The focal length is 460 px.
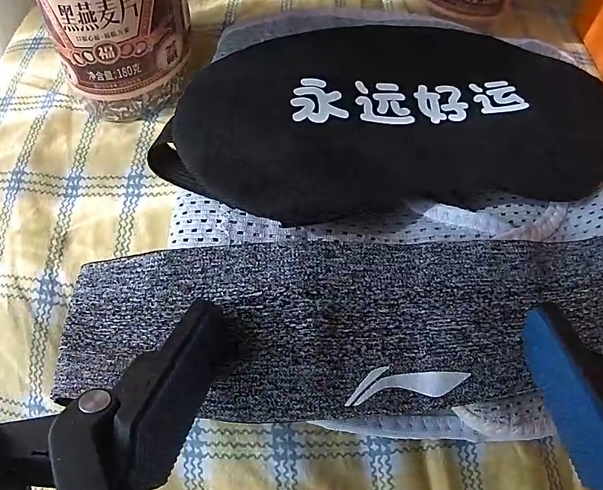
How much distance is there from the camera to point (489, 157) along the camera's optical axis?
15.5 cm

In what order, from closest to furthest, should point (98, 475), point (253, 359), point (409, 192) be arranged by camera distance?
point (98, 475)
point (253, 359)
point (409, 192)

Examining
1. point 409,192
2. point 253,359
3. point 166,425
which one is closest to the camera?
point 166,425

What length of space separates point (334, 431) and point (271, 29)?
0.534 ft

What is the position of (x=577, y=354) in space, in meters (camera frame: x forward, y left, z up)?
(0.082, -0.056, -0.025)

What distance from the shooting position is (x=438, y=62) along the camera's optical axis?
17.8cm

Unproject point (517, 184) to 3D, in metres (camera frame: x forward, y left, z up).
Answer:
(0.152, -0.077, 0.021)

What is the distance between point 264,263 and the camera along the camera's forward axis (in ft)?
0.426

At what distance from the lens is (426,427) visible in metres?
0.127

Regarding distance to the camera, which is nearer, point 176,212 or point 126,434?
point 126,434

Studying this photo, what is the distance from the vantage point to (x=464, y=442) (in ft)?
0.438

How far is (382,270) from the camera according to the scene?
130 mm

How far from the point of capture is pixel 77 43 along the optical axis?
0.491ft

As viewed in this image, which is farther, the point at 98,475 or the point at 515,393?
the point at 515,393

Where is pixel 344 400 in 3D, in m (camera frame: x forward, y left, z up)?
(0.114, -0.010, -0.040)

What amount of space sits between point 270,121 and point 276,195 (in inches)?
1.12

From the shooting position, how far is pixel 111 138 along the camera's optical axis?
187 millimetres

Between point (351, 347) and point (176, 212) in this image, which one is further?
point (176, 212)

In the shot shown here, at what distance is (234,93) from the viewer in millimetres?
157

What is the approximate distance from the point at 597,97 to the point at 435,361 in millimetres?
138

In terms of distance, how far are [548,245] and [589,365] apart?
71mm

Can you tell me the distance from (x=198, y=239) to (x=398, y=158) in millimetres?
72

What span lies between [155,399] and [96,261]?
9.7 cm
